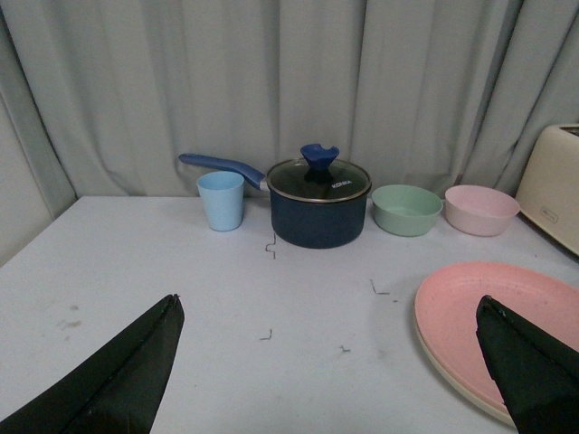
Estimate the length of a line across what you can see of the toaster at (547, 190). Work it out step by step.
True size ≈ 17.5 cm
Opposite edges: (547, 127), (547, 232)
Size in the image = 232 − 127 = 105 px
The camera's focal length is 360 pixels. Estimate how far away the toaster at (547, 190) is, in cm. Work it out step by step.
Distance from the camera = focal length × true size / size in the image = 360 × 17.5 / 105 = 60.0 cm
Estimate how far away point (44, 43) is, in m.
0.533
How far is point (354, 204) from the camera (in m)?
0.542
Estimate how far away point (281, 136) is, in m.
0.624
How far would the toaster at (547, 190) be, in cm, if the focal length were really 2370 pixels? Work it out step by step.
Distance from the camera = focal length × true size / size in the image = 2370 × 17.5 / 105 = 395.0 cm
